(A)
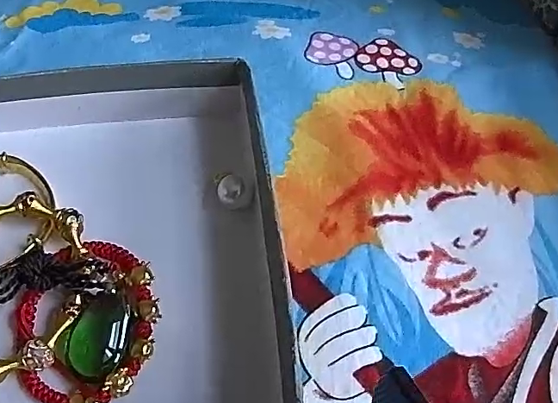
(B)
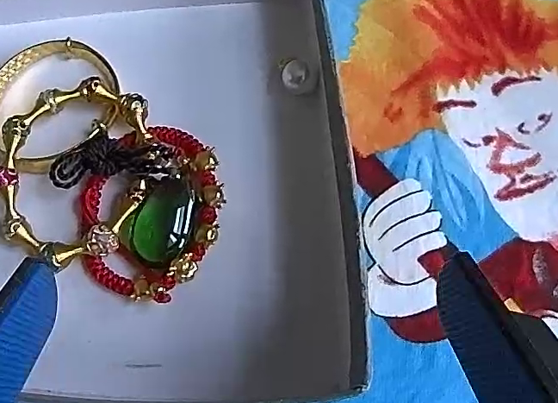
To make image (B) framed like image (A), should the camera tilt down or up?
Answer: up
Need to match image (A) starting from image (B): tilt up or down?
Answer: up
